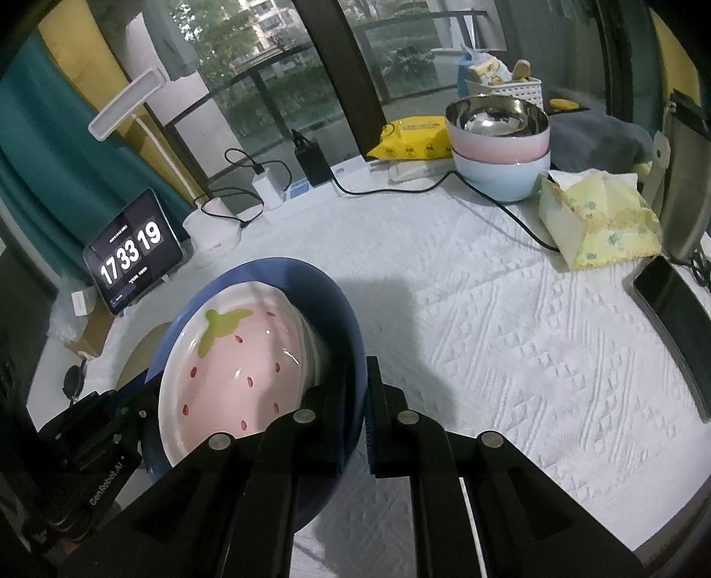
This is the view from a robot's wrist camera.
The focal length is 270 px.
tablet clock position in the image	(133, 258)
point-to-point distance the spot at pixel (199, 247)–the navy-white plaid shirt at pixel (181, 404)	Not in view
